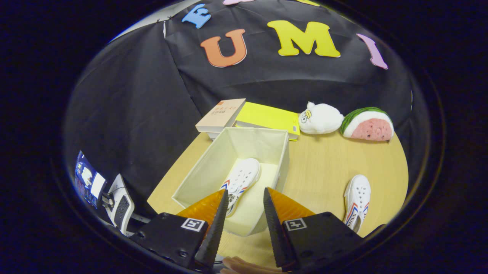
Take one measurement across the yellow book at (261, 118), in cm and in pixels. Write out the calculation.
True size ≈ 26.2 cm
Opposite edges: (238, 113), (299, 127)
Apparent size = √((299 − 238)² + (127 − 113)²) = 63 px
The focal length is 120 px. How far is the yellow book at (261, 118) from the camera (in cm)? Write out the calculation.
Depth = focal length × true size / apparent size = 120 × 26.2 / 63 = 49.9 cm
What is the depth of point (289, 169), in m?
0.37
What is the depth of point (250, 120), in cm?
47.9
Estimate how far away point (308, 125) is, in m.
0.43
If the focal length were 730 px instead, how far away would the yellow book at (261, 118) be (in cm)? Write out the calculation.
Depth = focal length × true size / apparent size = 730 × 26.2 / 63 = 303.6 cm
